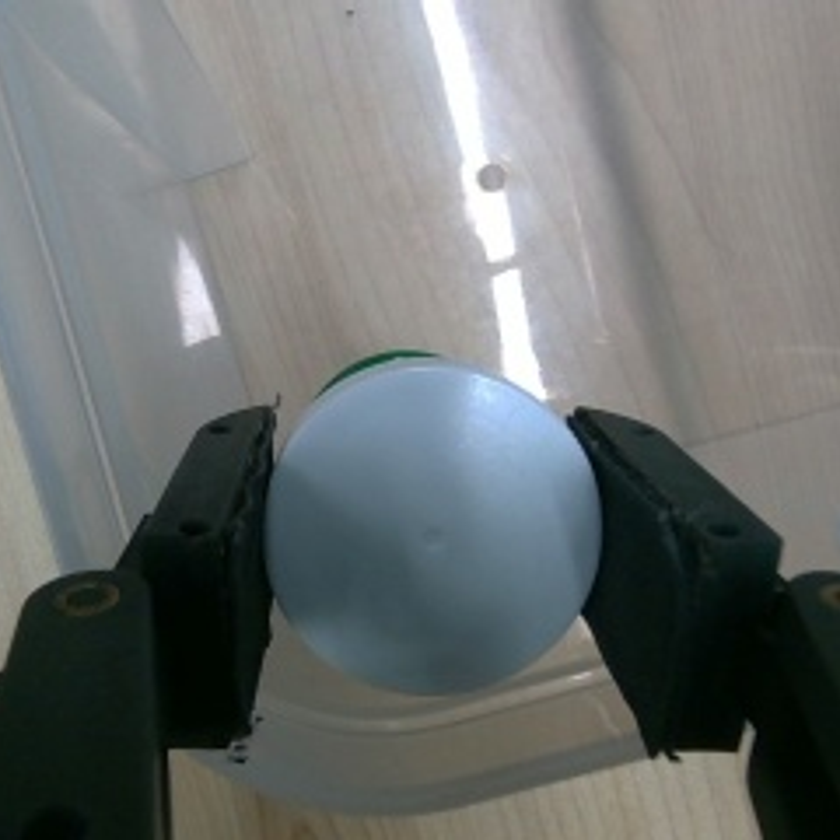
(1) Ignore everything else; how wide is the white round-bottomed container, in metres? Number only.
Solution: 0.038
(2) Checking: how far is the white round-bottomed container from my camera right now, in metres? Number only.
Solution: 0.083
